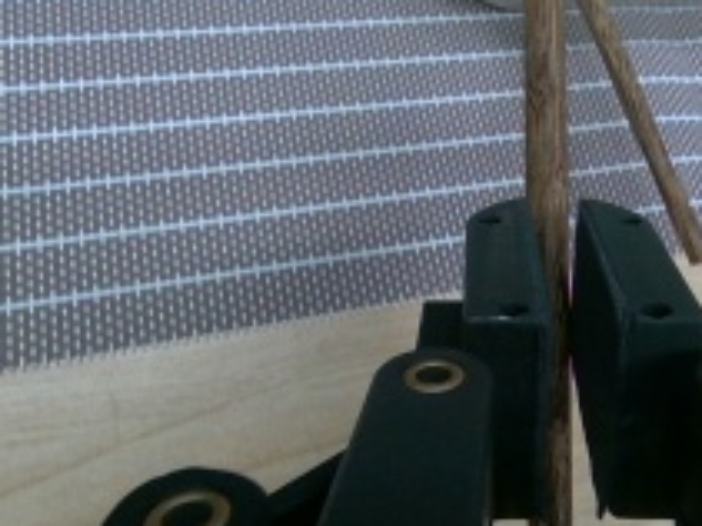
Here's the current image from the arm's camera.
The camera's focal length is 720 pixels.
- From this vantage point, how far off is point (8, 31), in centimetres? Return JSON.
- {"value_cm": 17.7}
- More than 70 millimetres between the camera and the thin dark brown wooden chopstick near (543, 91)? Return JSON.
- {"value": true}
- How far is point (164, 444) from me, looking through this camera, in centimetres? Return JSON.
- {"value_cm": 14.6}
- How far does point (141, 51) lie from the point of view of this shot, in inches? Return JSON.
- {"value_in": 7.0}
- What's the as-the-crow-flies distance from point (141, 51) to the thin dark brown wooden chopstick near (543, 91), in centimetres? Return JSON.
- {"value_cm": 11.0}
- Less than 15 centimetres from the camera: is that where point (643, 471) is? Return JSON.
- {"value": true}
